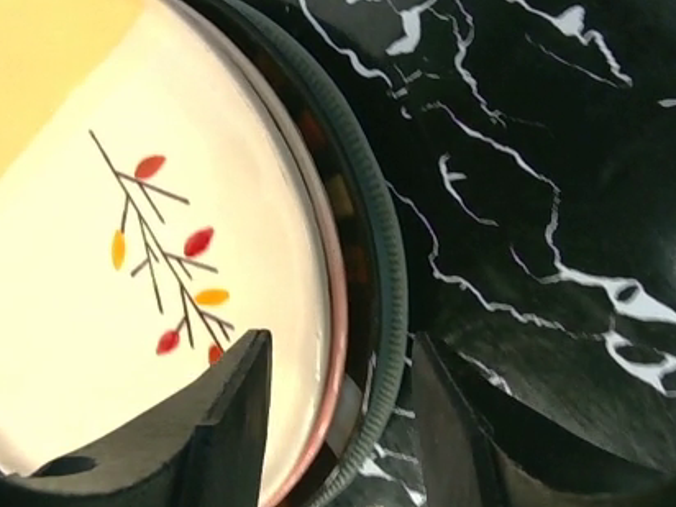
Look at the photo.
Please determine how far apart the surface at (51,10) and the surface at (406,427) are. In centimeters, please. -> 18.2 centimeters
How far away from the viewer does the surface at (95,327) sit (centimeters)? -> 23.1 centimeters
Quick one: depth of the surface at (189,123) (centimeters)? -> 18.8 centimeters
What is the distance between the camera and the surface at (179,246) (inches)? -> 7.9 inches
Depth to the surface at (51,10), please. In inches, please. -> 7.7 inches
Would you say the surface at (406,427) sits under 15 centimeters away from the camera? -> nope
